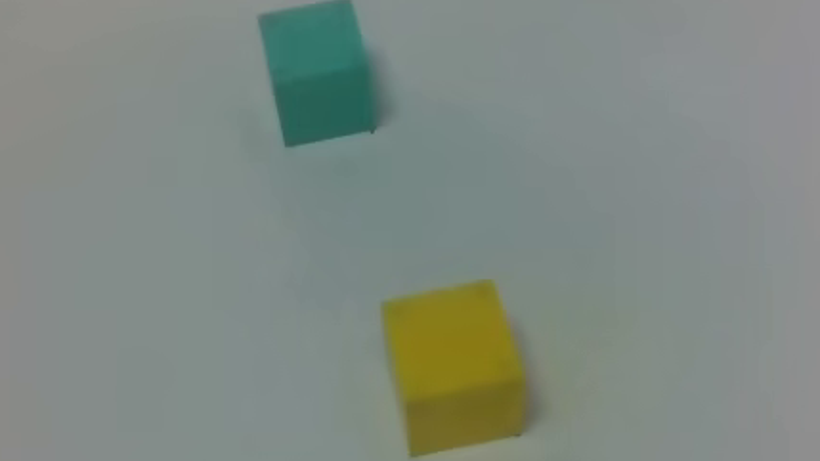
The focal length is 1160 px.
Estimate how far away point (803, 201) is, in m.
0.46
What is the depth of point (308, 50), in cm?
46.7
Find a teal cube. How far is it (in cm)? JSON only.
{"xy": [316, 71], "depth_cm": 46.0}
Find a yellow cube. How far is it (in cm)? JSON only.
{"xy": [457, 368], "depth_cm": 37.1}
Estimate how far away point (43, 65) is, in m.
0.53
